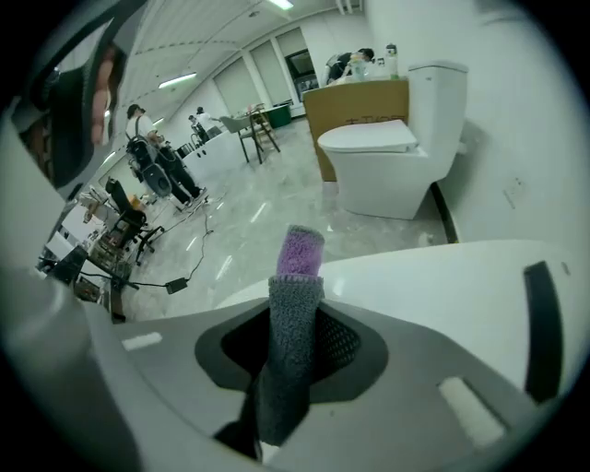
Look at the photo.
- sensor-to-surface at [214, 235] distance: 110.9 centimetres
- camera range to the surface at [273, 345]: 7.8 centimetres
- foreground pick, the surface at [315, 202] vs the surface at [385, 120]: the surface at [385, 120]
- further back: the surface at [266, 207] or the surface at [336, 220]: the surface at [266, 207]
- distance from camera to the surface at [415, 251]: 13.5 centimetres
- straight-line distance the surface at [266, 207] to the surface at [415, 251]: 106.5 centimetres
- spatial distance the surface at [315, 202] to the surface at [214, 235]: 88.9 centimetres
